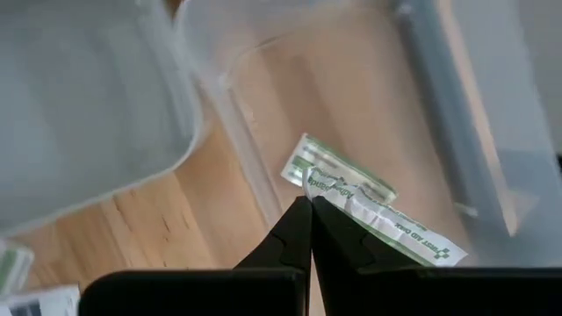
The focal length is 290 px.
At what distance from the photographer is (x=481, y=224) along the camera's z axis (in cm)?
21.7

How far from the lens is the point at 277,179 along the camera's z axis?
0.205 meters

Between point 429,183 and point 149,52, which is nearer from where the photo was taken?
point 149,52

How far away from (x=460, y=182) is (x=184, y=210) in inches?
8.01

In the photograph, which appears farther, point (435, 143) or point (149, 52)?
point (435, 143)

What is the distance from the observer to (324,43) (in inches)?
7.78

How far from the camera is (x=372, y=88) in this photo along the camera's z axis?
203 mm

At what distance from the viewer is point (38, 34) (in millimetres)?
180

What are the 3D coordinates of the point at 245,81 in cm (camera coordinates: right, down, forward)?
(-2.9, -5.3, 19.6)

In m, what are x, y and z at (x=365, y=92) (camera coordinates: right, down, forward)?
(0.056, -0.047, 0.203)

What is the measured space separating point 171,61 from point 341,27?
0.118 metres

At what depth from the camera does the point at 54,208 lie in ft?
0.633

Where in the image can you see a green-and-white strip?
(385, 219)

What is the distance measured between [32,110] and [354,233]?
22.0 cm

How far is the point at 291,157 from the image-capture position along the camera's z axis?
0.200m

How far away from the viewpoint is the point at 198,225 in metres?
0.203

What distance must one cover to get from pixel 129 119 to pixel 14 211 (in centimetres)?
10.1
